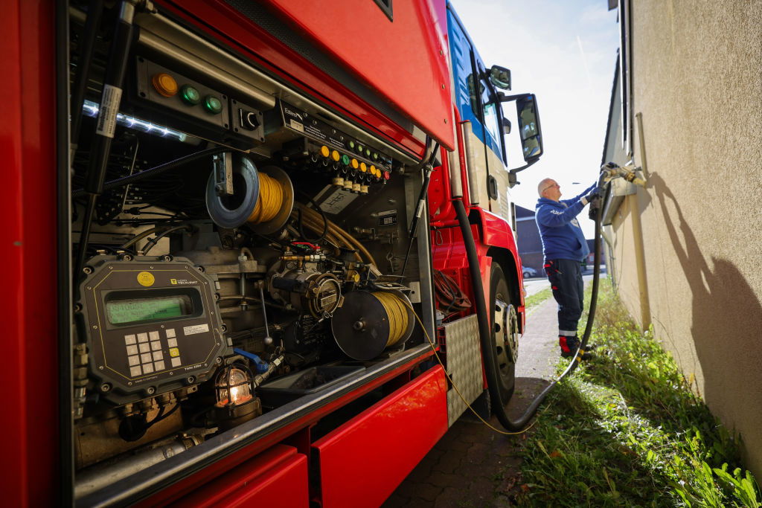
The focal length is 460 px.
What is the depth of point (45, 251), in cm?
115.8
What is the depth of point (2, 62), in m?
1.122
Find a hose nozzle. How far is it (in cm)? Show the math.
Location: (622, 172)
Edge pixels: (600, 169), (644, 180)
Size in the image = sqrt((644 - 600)^2 + (180 - 169)^2) = 45 px
Real size ≈ 40.0 cm
Distance = focal length * real size / size in the image = 460 * 40.0 / 45 = 408.9 cm
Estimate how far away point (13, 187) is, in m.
1.123
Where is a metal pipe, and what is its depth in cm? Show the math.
Location: (639, 237)
Edge pixels: (638, 113), (644, 329)
Size in the image = sqrt((644 - 638)^2 + (329 - 113)^2) = 216 px
Real size ≈ 221.2 cm
Distance = focal length * real size / size in the image = 460 * 221.2 / 216 = 471.1 cm
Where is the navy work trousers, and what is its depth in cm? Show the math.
Location: (566, 292)
Edge pixels: (562, 259), (571, 336)
Size in the image = sqrt((571 - 562)^2 + (336 - 259)^2) = 78 px
Real size ≈ 77.8 cm
Distance = focal length * real size / size in the image = 460 * 77.8 / 78 = 458.8 cm
